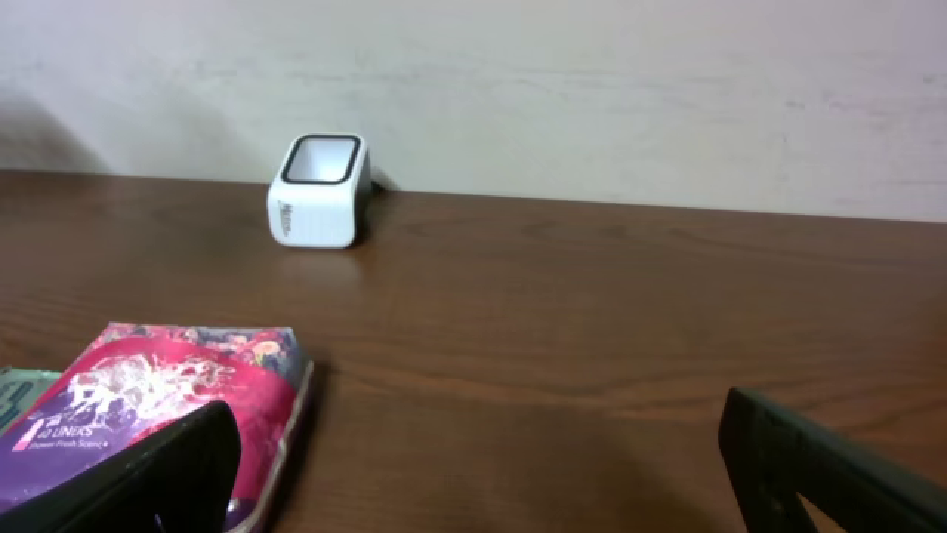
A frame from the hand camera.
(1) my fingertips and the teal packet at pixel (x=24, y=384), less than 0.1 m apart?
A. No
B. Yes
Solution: A
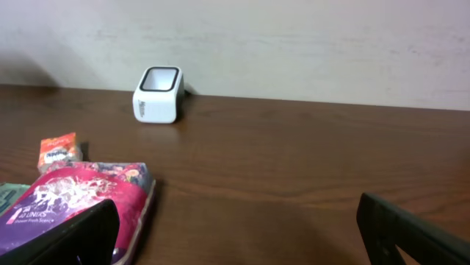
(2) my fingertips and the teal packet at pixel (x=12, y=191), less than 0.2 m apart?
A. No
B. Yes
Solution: A
